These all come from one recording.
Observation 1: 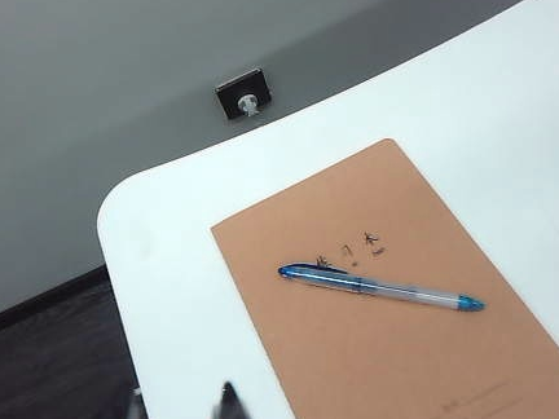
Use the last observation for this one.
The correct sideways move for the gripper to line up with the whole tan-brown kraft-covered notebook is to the right.
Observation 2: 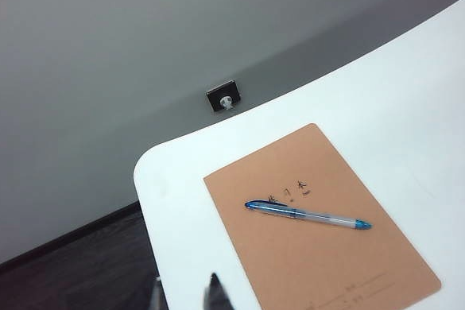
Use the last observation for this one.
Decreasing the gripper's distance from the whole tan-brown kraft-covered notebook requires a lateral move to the right.
